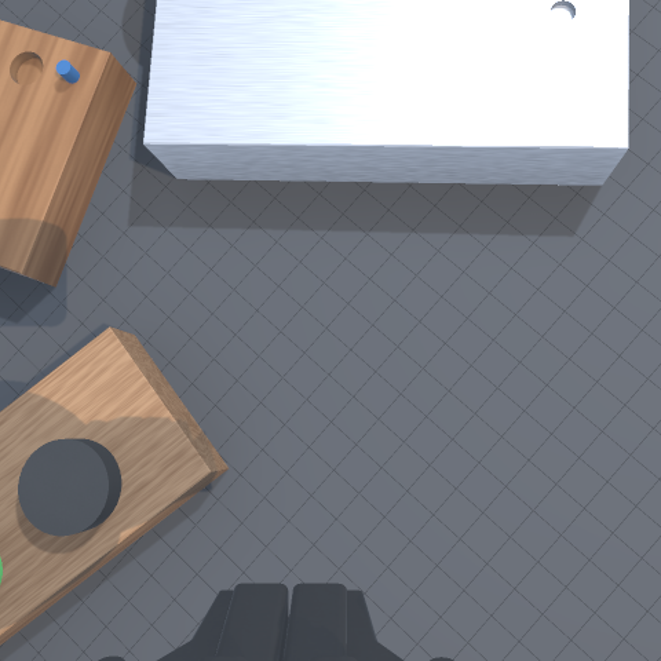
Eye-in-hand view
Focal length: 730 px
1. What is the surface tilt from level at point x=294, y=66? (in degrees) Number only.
0
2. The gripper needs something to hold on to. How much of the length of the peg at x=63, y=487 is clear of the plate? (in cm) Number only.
1.2
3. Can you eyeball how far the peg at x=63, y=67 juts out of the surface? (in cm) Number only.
0.8
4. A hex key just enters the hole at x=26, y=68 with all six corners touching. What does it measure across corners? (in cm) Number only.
1.5
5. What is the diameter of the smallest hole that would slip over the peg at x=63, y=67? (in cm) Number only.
0.6
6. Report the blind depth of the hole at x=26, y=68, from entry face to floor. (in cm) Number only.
0.6
